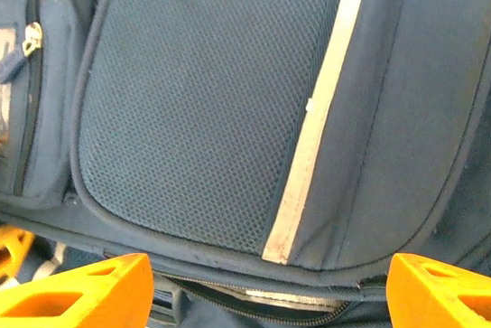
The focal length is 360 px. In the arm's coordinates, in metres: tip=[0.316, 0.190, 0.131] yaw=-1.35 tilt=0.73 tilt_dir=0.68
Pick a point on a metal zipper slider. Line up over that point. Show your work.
Metal zipper slider: pixel (18, 62)
Spot straight below the gripper: (317, 250)
Error right in the picture ~ -0.170 m
Error up in the picture ~ 0.098 m
Picture right, in the arm's axes = (cos(yaw), sin(yaw)) = (cos(-1.35), sin(-1.35)) = (0.219, -0.976)
Picture up, in the arm's axes = (-sin(yaw), cos(yaw)) = (0.976, 0.219)
Move = error right * picture right + error up * picture up = -0.170 * (0.219, -0.976) + 0.098 * (0.976, 0.219) = (0.058, 0.187) m
Target = tip + move = (0.316, 0.190) + (0.058, 0.187) = (0.374, 0.377) m
Distance to move = sqrt(0.058**2 + 0.187**2) = 0.196 m
Already lined up (within 0.02 m)? 0.196 >= 0.02, so no
